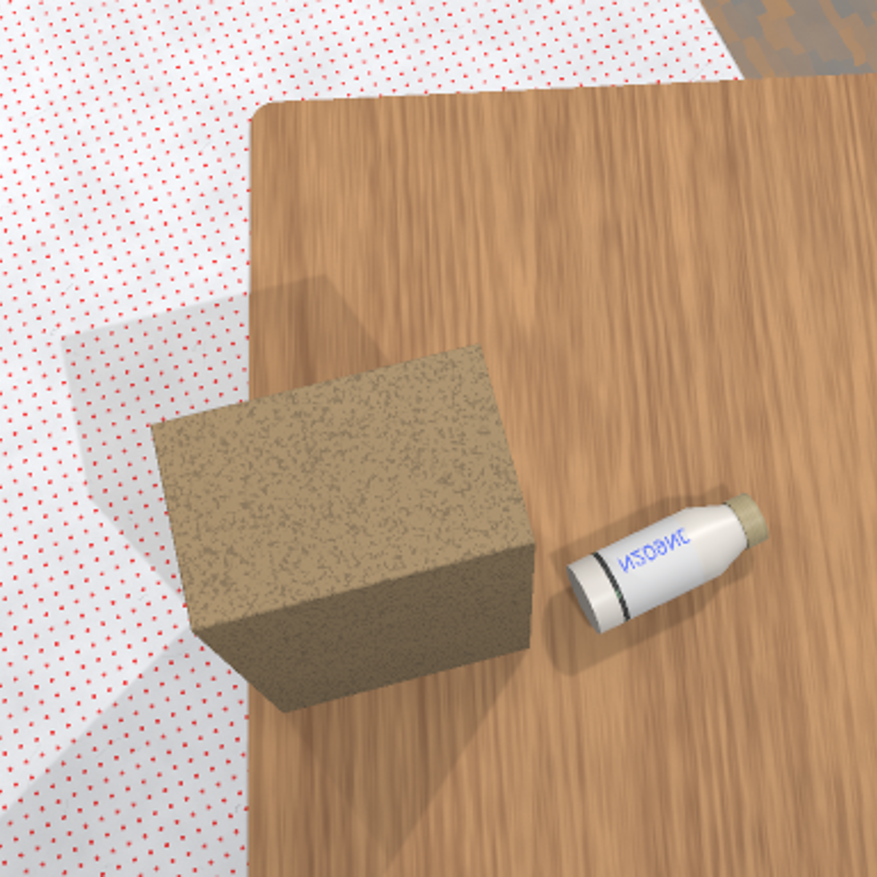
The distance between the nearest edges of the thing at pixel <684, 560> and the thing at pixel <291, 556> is 3.1 cm.
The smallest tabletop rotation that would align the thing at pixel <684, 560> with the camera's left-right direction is 25°.
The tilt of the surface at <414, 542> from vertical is 90°.
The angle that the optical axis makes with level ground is 72°.
